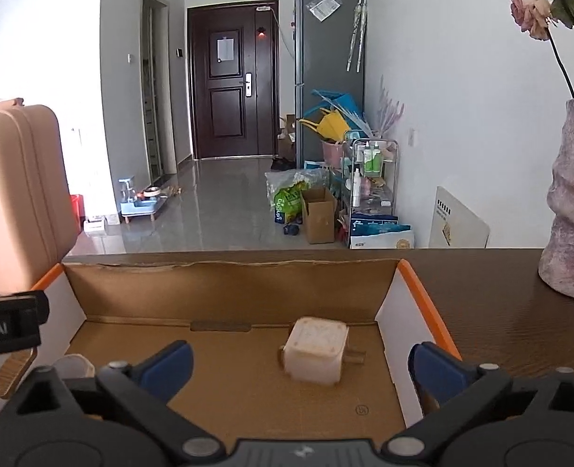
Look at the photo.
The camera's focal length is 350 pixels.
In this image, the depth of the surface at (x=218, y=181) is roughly 12.1 feet.
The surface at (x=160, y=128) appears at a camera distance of 11.8 feet.
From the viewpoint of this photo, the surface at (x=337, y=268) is 1.0 feet away.
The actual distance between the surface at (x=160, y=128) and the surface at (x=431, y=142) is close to 10.2 feet.
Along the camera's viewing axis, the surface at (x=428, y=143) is 4.6 feet out.
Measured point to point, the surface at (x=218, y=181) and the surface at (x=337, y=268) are 11.5 feet apart.
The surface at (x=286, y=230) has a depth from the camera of 7.9 feet.
